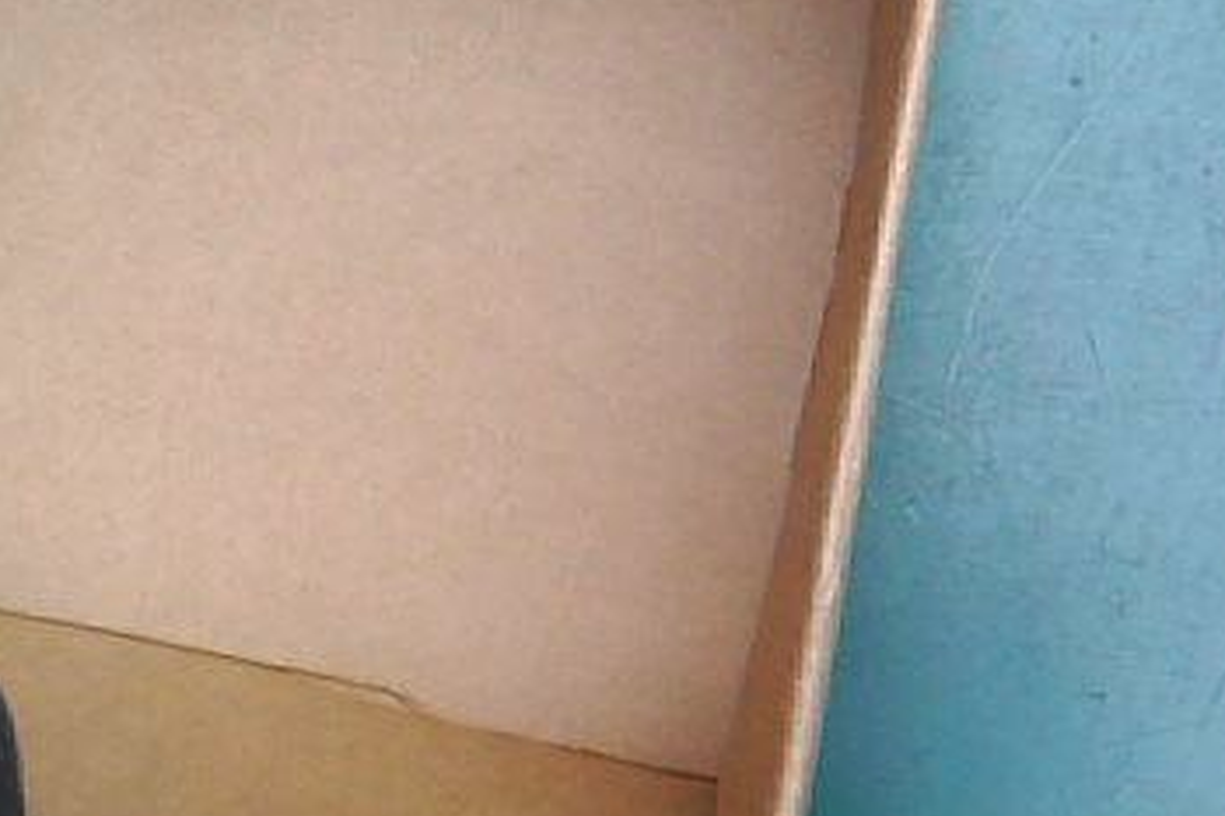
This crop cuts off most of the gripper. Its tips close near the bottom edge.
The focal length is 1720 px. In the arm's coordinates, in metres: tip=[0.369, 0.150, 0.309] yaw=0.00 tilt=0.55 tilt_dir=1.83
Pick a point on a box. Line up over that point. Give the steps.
Box: pixel (236, 99)
Spot straight below the gripper: (828, 695)
Gap right in the picture ≈ -0.125 m
Gap up in the picture ≈ 0.121 m
Picture right, in the arm's axes = (cos(yaw), sin(yaw)) = (cos(0.00), sin(0.00)) = (1.000, 0.000)
Picture up, in the arm's axes = (-sin(yaw), cos(yaw)) = (0.000, 1.000)
Move = gap right × picture right + gap up × picture up = -0.125 × (1.000, 0.000) + 0.121 × (0.000, 1.000) = (-0.125, 0.121) m
New position = tip + move = (0.369, 0.150) + (-0.125, 0.121) = (0.244, 0.271) m
Distance to move = √((-0.125)² + 0.121²) = 0.174 m
Lined up before the move (within 0.02 m)? 0.174 ≥ 0.02, so no
